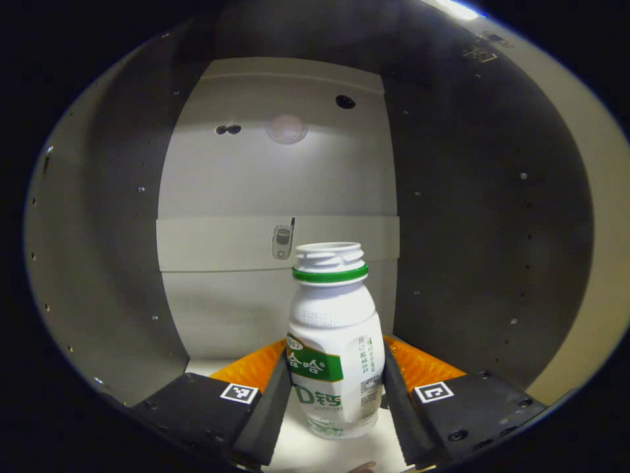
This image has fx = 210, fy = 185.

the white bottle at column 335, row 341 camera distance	8.7 cm
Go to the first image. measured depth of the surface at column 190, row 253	24.1 cm
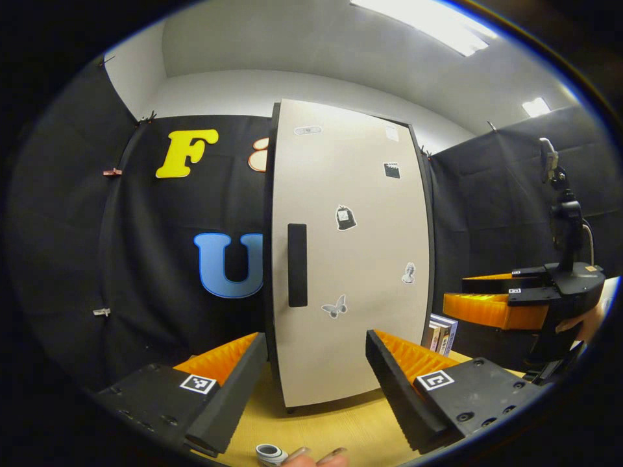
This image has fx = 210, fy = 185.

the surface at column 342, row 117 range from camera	44.9 cm
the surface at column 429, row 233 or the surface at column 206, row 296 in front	the surface at column 429, row 233
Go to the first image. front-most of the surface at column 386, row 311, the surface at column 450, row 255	the surface at column 450, row 255
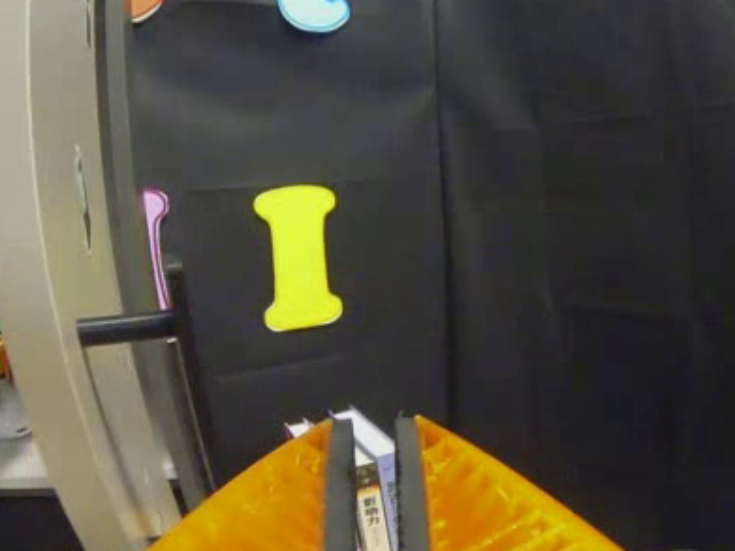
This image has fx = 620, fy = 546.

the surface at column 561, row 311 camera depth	106.9 cm
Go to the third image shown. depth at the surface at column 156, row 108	99.2 cm
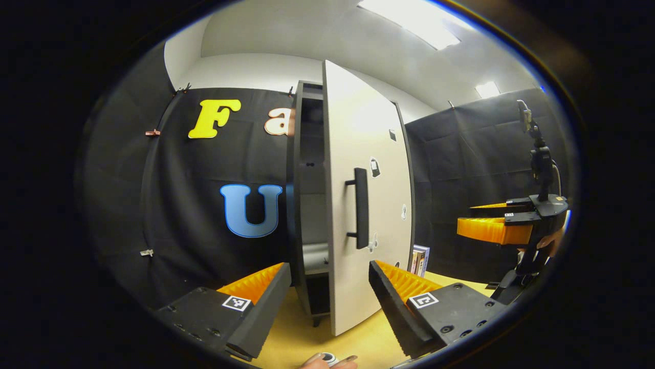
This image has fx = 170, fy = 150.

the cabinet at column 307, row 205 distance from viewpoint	69.1 cm
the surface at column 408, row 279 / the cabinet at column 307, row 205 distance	61.3 cm
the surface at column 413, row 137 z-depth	134.5 cm
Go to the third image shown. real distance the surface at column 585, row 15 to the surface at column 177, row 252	86.7 cm
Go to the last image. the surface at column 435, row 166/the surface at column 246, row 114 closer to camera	the surface at column 246, row 114
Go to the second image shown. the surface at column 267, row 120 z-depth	94.3 cm
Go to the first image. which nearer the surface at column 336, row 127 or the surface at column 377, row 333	the surface at column 377, row 333
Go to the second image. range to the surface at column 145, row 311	64.7 cm
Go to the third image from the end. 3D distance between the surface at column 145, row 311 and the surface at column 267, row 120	122.7 cm
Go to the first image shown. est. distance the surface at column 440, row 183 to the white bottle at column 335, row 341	24.4 cm
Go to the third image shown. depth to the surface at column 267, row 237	112.1 cm
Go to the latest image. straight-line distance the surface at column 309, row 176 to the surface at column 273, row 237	39.2 cm
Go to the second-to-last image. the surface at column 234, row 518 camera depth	10.8 cm
